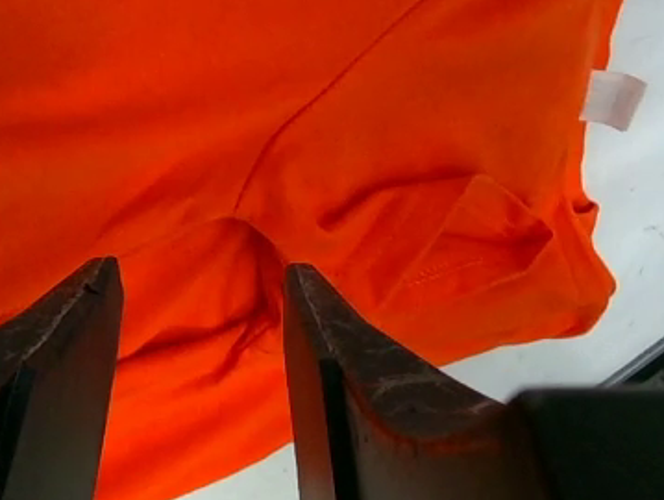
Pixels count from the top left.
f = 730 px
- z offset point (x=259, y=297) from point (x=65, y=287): 153 millimetres
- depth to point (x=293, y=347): 119 millimetres
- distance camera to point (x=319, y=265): 251 millimetres
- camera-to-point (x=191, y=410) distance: 274 millimetres
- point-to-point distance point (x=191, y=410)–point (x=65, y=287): 163 millimetres
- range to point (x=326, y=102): 234 millimetres
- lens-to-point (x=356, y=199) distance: 265 millimetres
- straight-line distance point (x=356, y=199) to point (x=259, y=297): 51 millimetres
